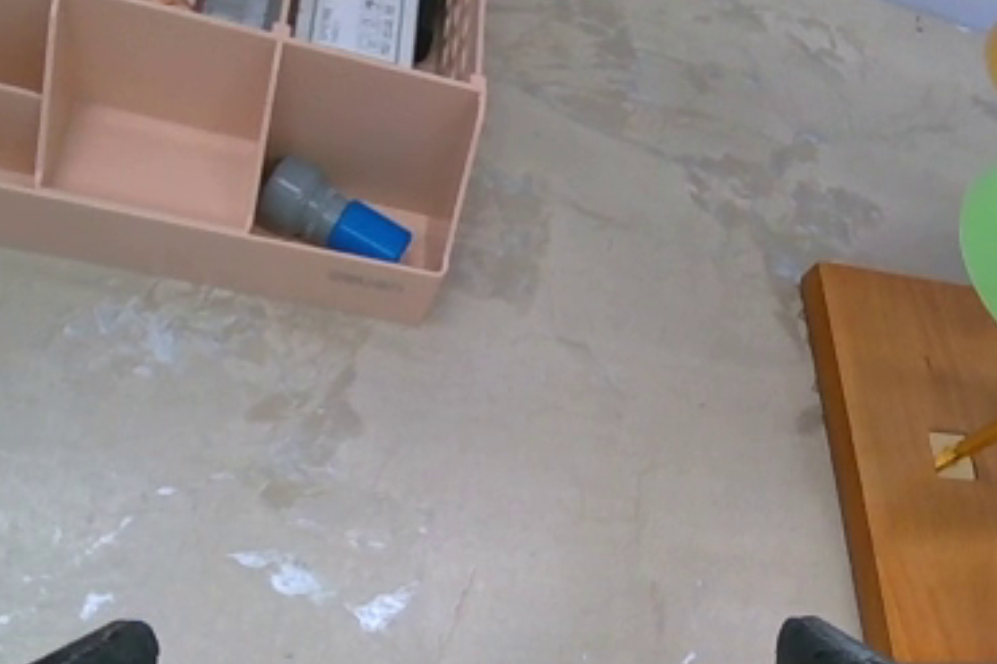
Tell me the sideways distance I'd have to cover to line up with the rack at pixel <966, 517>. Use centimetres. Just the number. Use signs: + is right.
+22.8
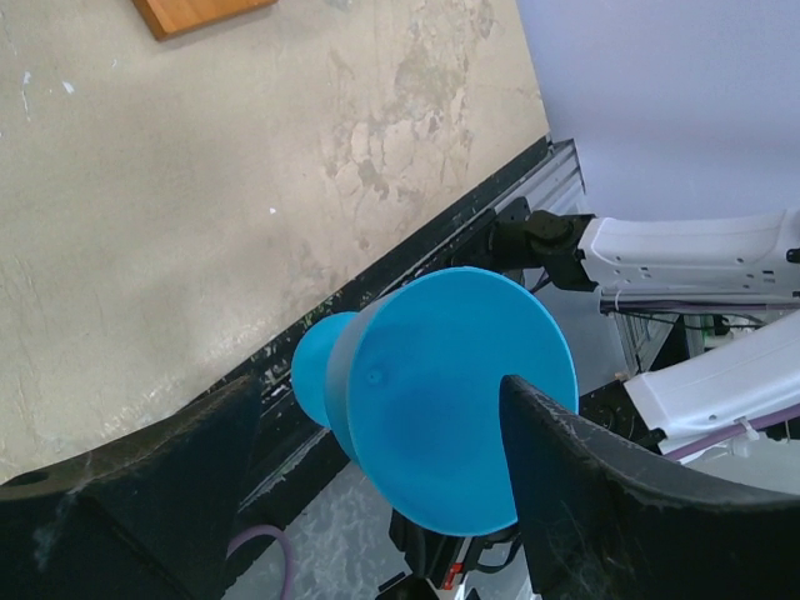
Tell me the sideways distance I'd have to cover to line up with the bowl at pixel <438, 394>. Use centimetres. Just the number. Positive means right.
+2.1
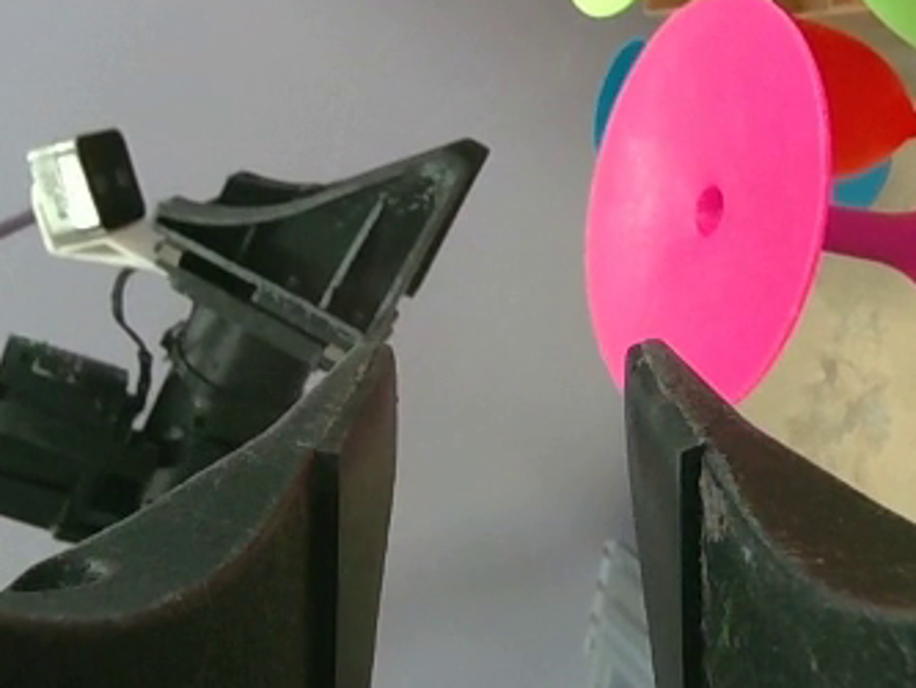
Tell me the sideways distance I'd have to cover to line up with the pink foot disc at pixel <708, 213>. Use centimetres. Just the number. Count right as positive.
+3.5
